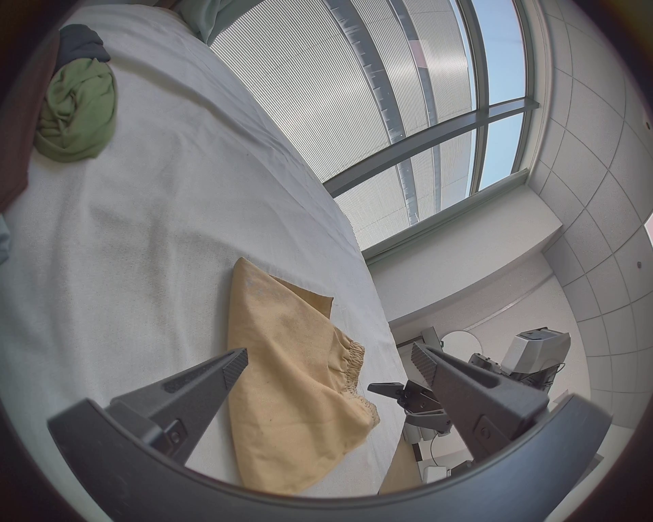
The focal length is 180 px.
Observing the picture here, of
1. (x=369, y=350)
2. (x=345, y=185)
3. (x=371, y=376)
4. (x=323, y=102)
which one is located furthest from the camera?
(x=345, y=185)

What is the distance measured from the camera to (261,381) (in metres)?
0.127

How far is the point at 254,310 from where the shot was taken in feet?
0.520

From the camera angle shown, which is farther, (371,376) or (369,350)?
(369,350)

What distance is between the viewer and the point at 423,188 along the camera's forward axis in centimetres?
153.4

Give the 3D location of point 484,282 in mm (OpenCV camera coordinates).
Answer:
(1963, 256, 1717)

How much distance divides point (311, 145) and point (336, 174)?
13.32 inches

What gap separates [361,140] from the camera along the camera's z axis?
1135 millimetres

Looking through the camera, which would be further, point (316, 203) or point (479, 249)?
point (479, 249)

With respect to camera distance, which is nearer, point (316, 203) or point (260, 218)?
point (260, 218)

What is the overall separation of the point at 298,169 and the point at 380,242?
149.6 centimetres

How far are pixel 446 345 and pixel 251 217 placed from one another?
9.235 feet

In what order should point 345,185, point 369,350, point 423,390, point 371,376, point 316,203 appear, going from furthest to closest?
point 345,185 → point 316,203 → point 369,350 → point 371,376 → point 423,390

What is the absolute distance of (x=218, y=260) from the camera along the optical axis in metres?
0.179

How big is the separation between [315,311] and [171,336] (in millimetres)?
181

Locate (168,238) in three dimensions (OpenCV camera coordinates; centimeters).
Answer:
(-14.8, -2.1, 13.0)

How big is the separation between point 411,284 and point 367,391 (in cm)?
175.9

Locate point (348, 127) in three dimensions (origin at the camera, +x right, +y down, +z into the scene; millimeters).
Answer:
(148, -919, 1023)

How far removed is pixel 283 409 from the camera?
0.404 ft

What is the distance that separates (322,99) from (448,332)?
2.889 metres

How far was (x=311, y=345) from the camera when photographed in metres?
0.206

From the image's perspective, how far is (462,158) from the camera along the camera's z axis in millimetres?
1329

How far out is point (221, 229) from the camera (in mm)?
198
